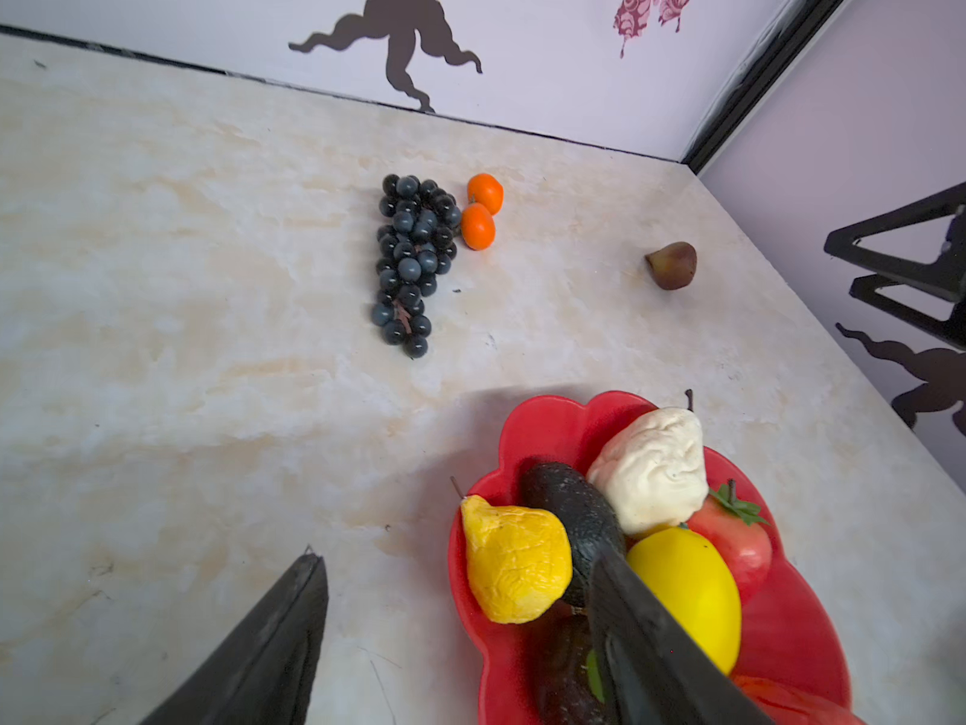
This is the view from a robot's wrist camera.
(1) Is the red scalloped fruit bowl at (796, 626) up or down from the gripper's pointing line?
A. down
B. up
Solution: A. down
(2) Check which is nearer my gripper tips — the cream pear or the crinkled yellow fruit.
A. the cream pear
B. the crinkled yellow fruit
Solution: B. the crinkled yellow fruit
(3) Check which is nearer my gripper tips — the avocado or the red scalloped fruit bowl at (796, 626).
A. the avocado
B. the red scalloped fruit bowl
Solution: A. the avocado
